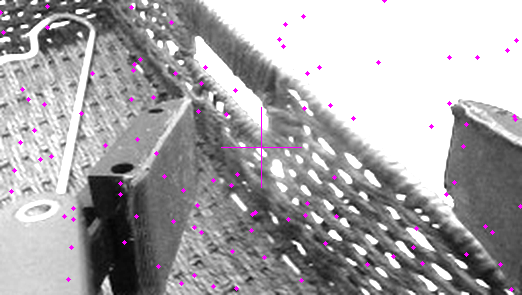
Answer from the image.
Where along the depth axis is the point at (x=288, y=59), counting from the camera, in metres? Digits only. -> 0.378
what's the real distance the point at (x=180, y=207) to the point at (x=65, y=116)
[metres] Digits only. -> 0.245
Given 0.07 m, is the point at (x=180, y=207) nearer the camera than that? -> No
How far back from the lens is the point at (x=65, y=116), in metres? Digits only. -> 0.312
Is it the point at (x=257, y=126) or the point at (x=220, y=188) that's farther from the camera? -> point at (x=220, y=188)
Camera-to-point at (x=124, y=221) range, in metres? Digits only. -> 0.079
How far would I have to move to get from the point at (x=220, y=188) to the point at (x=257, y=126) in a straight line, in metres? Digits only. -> 0.062
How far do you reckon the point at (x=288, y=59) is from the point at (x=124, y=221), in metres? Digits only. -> 0.317
